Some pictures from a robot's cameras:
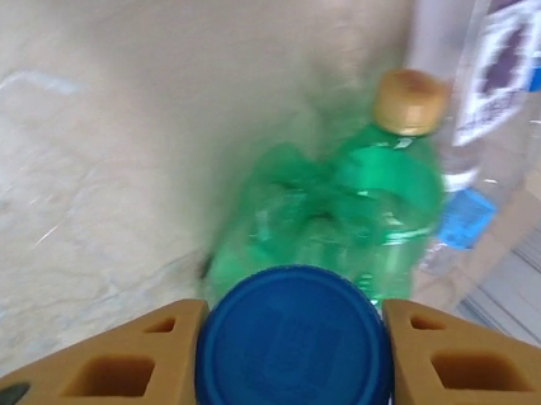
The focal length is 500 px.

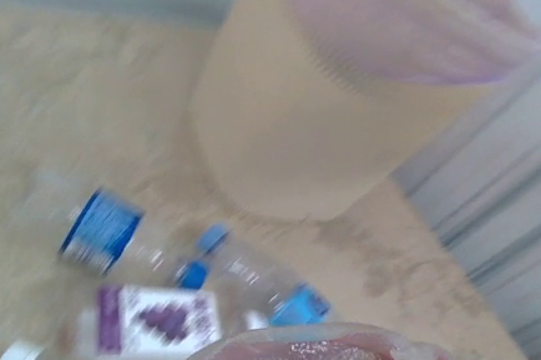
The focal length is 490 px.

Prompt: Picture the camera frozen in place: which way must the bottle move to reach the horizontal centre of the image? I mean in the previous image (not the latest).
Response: Left

